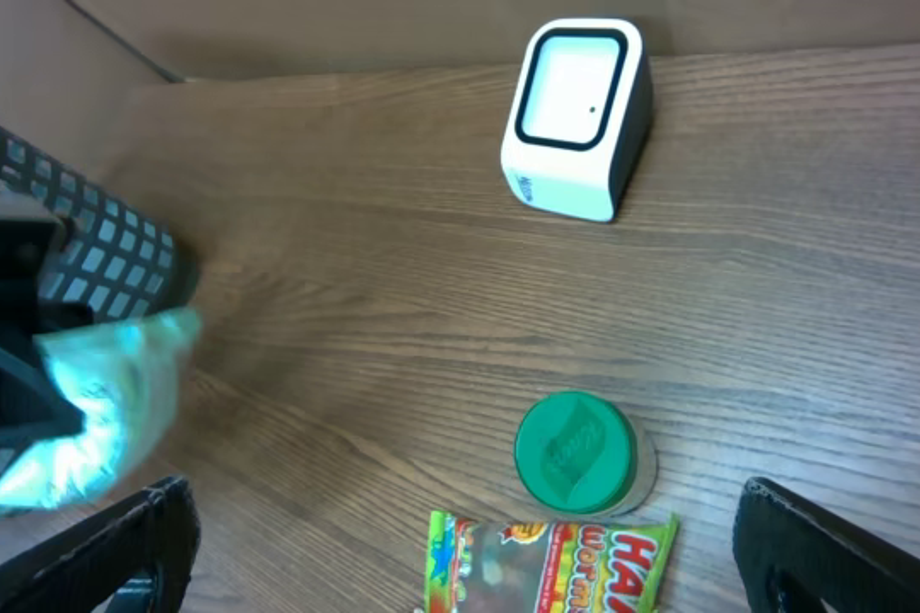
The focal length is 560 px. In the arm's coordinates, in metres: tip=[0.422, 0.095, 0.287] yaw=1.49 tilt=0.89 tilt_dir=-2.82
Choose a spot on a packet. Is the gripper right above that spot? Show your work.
Packet: at (557, 567)
Where the gripper would land: (668, 517)
Offset right in the image ≈ -0.060 m
Offset up in the image ≈ -0.028 m
Image right, in the arm's axes = (cos(yaw), sin(yaw)) = (cos(1.49), sin(1.49)) = (0.081, 0.997)
Image up, in the arm's axes = (-sin(yaw), cos(yaw)) = (-0.997, 0.081)
Move = offset right × image right + offset up × image up = -0.060 × (0.081, 0.997) + (-0.028) × (-0.997, 0.081) = (0.023, -0.062) m
Goal = tip + move = (0.422, 0.095) + (0.023, -0.062) = (0.445, 0.033) m
Distance to move = √(0.023² + (-0.062)²) = 0.066 m
Lined up (within 0.02 m)? 0.066 ≥ 0.02, so no
